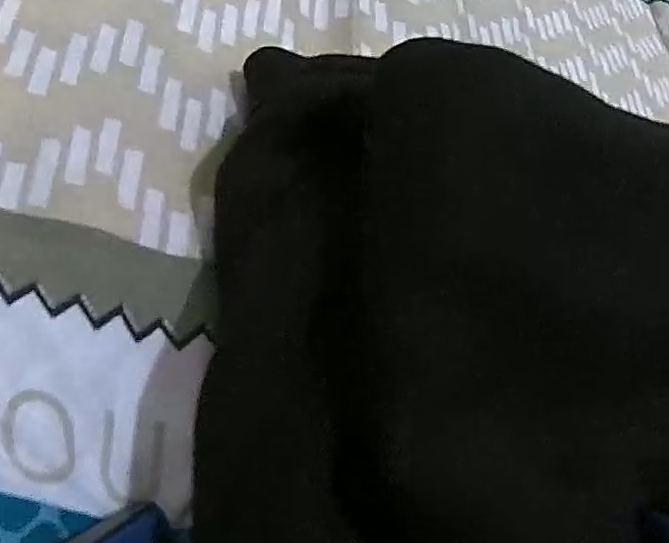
What's the distance from my viewpoint to pixel (633, 523) in centimeters? No need to be exact. Tell me briefly. -> Estimated at 13 cm.
Tell me how far into the scene pixel (162, 251) sits, measured from the camera. Give it in centimeters. No need to be exact. Tell me briefly. -> Looks like 17 cm.
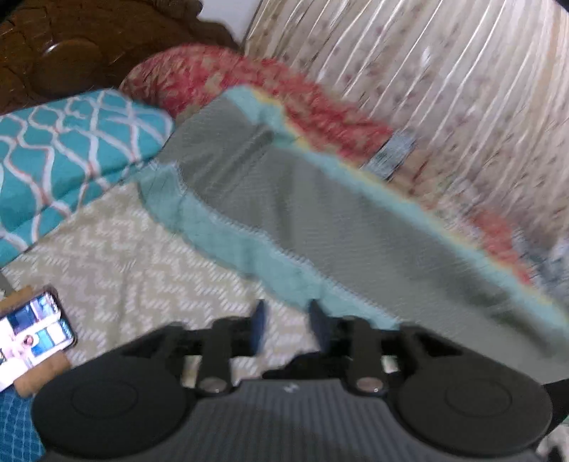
What's the distance from my viewpoint to pixel (320, 80) in centimeters? No need to be exact. Tell me briefly. -> Estimated at 107 cm.
Tell me how far into the scene pixel (379, 64) sits, measured from the camera. Give it in centimeters. No need to be exact. Tell me briefly. -> Looks like 94 cm.
